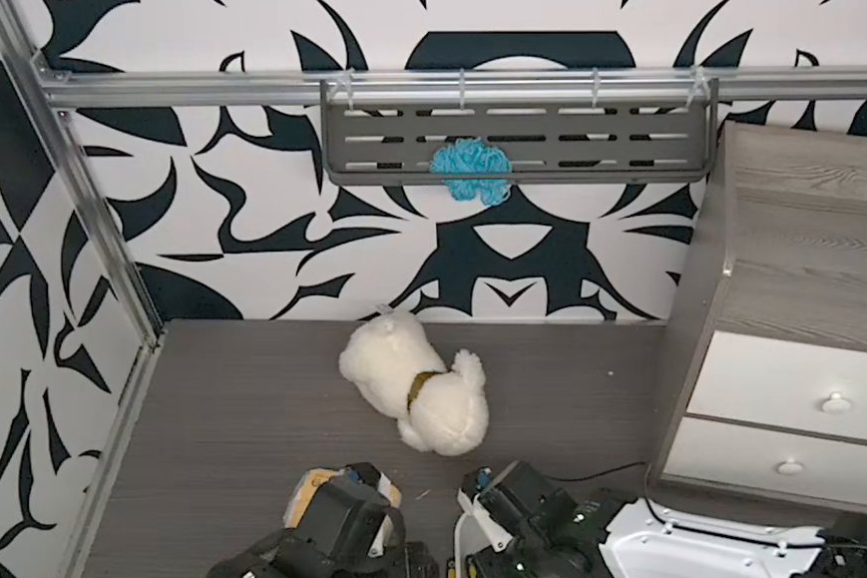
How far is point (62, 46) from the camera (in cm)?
91.3
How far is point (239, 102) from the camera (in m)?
0.973
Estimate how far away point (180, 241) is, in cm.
113.6
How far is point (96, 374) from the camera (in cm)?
111.2
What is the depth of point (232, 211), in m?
1.098
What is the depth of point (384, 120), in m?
0.987
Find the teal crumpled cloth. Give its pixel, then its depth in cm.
(477, 156), 92.0 cm
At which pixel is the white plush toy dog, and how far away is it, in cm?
(441, 408), 101.7 cm
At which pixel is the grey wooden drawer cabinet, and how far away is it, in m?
(844, 304), 0.811 m
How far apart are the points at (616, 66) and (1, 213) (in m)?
0.762
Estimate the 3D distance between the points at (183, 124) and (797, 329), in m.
0.806
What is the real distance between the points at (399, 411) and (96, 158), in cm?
53.6
